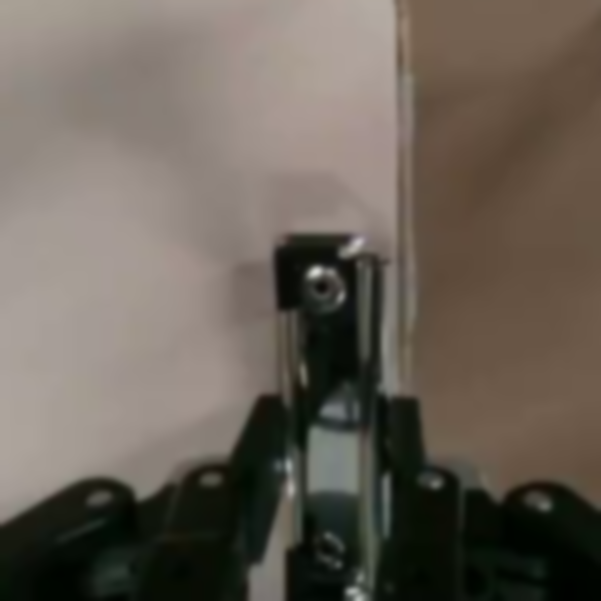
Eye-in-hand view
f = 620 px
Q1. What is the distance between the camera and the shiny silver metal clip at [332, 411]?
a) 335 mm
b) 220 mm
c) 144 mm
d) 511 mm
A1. c

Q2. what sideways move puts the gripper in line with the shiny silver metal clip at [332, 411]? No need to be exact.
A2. 1 mm left

